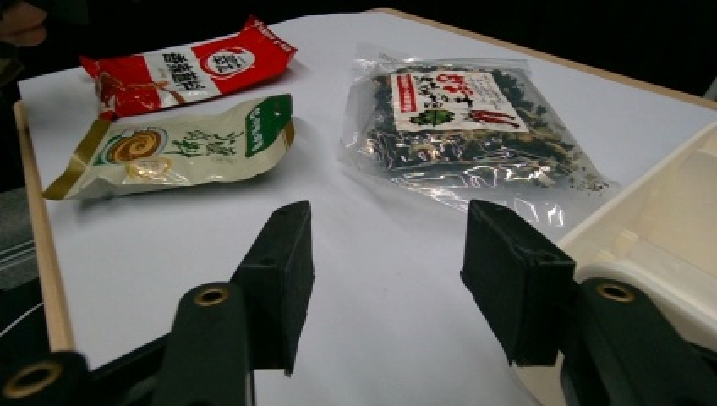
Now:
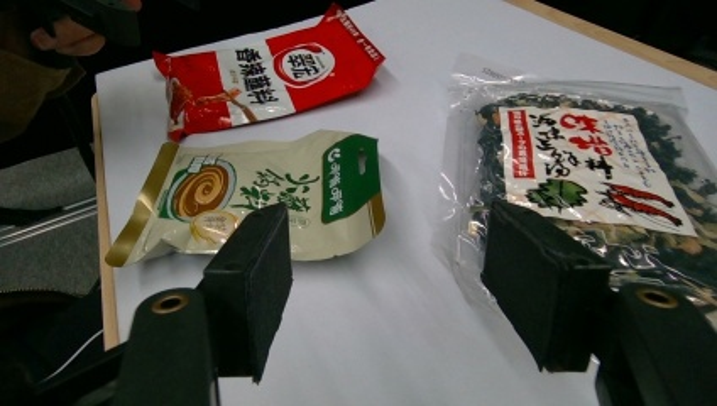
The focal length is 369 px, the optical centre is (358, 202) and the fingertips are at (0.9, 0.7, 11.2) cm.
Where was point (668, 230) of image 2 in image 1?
[510, 130]
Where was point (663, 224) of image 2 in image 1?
[507, 127]
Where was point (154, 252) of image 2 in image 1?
[91, 190]
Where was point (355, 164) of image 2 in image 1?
[272, 113]
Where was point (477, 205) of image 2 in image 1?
[373, 131]
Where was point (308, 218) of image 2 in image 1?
[235, 158]
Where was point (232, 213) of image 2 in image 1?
[166, 158]
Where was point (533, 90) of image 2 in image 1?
[418, 64]
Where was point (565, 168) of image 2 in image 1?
[439, 103]
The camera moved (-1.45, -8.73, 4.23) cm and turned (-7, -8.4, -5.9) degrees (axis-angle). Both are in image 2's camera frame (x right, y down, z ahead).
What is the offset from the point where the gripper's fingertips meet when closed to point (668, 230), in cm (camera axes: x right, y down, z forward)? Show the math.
Match in image 1: (510, 130)
Lens distortion: small
Corrected for the turn = (510, 130) rotated by (7, 8.4, 5.9) degrees = (594, 95)
Disparity in y = 95 - 230 = -135 px
Pixels from centre = 95 - 202 = -107 px
Depth = (focal length · move down - pixels from centre · move ahead) / disparity = (369 · (-8.73) - (-107) · 4.23) / (-135) = (-3221.37 - (-452.61)) / (-135) = -2768.76 / (-135) = 20.5 cm
Right of the camera ≈ 17.5 cm
Down from the camera ≈ 1.6 cm
Offset = (right, down, depth) - fingertips = (17.5, 1.6, 20.5) - (0.9, 0.7, 11.2) = (16.6, 0.9, 9.3) cm
Between the fingers? no
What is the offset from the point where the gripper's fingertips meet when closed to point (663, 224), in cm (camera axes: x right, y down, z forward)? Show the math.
Match in image 1: (507, 127)
Lens distortion: small
Corrected for the turn = (507, 127) rotated by (7, 8.4, 5.9) degrees = (591, 91)
Disparity in y = 91 - 224 = -133 px
Pixels from centre = 91 - 202 = -111 px
Depth = (focal length · move down - pixels from centre · move ahead) / disparity = (369 · (-8.73) - (-111) · 4.23) / (-133) = (-3221.37 - (-469.53)) / (-133) = -2751.84 / (-133) = 20.7 cm
Right of the camera ≈ 17.4 cm
Down from the camera ≈ 1.2 cm
Offset = (right, down, depth) - fingertips = (17.4, 1.2, 20.7) - (0.9, 0.7, 11.2) = (16.5, 0.5, 9.5) cm
Between the fingers? no
